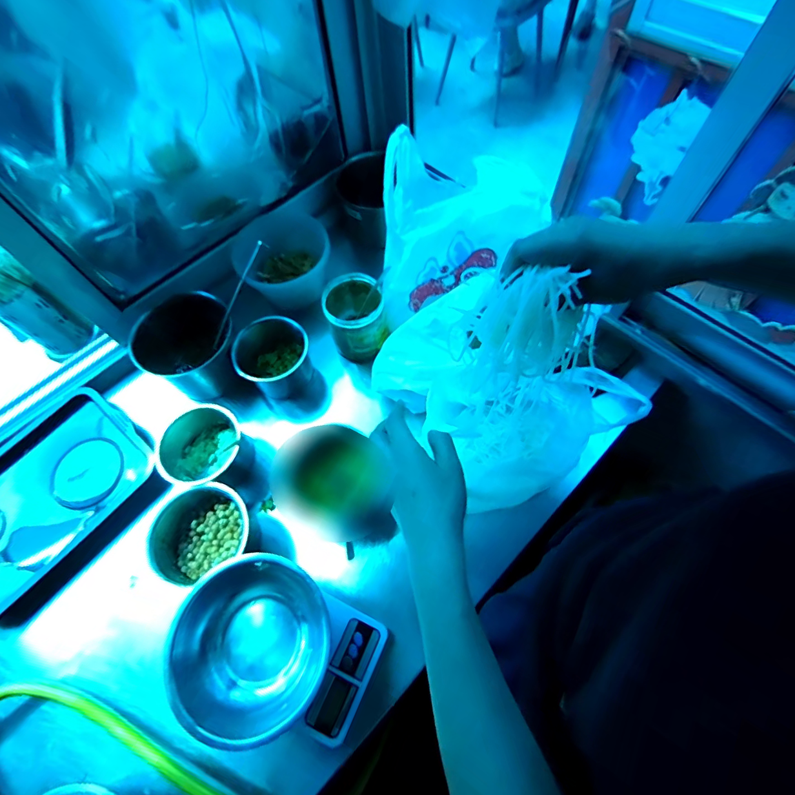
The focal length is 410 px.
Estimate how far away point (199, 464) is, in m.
0.58
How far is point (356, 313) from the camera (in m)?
0.65
